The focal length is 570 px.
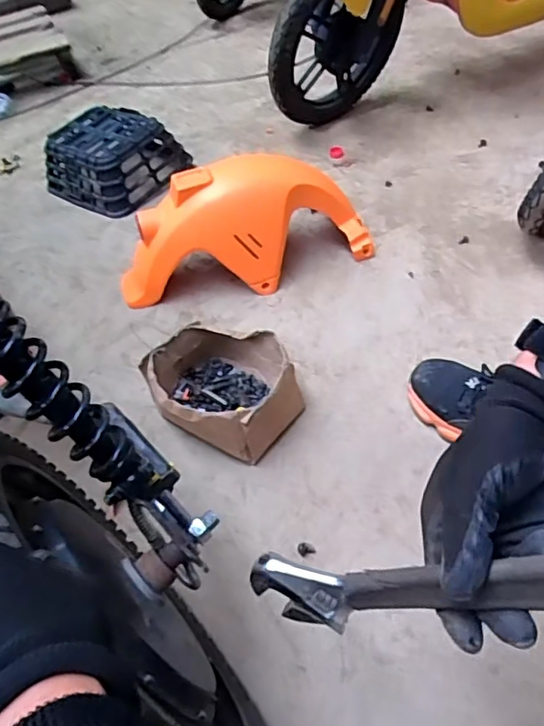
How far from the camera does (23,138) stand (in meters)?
1.639

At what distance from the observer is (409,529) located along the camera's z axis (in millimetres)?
688

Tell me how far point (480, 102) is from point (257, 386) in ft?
3.422

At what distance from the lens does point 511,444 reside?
0.317 metres

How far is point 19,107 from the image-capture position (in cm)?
181.0

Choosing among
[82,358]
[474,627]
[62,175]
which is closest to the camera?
[474,627]

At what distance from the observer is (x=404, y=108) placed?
1433 millimetres

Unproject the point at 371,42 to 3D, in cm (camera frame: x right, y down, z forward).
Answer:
(22.1, -71.0, 126.8)

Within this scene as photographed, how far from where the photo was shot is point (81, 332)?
102.4cm

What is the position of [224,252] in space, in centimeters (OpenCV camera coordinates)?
(-8.1, -18.9, 97.6)

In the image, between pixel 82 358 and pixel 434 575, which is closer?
pixel 434 575

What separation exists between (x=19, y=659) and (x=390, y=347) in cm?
76.7

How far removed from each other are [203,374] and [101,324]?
26.3cm

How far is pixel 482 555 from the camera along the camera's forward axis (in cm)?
30.1

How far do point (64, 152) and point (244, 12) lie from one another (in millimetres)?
1298

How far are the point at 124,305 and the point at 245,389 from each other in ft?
1.115

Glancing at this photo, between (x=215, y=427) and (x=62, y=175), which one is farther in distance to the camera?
(x=62, y=175)

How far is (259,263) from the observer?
995 mm

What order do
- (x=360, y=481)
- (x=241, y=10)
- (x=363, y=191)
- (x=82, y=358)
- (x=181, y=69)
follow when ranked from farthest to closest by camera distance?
(x=241, y=10) > (x=181, y=69) > (x=363, y=191) > (x=82, y=358) > (x=360, y=481)

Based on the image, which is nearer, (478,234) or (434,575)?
(434,575)

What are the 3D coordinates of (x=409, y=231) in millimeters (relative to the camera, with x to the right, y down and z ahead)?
(264, -254, 1098)

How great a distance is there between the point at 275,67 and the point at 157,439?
87.9cm

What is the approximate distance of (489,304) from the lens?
0.931 meters
